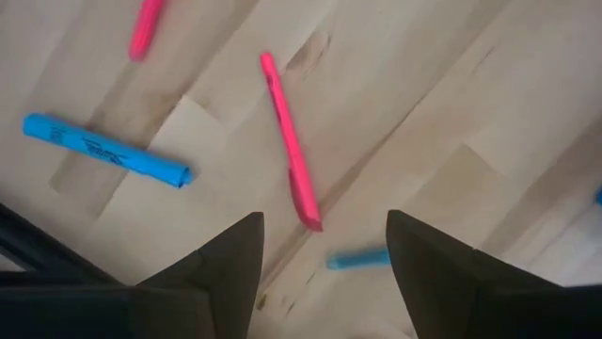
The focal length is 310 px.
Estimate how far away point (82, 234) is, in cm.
24.8
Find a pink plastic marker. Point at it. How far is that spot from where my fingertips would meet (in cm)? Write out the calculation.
Where the fingertips would meet: at (327, 223), depth ≈ 10.9 cm
Pink plastic marker: at (302, 191), depth ≈ 23.1 cm
Ahead = object depth - fingertip depth = 23.1 - 10.9 = 12.2 cm
Right of the fingertips ≈ -0.7 cm
Down from the fingertips ≈ -0.4 cm
Straight-line distance = sqrt(ahead^2 + right^2 + down^2) = sqrt(12.2^2 + (-0.7)^2 + (-0.4)^2) = 12.2 cm
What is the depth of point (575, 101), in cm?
22.6
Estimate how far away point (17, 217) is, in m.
0.242
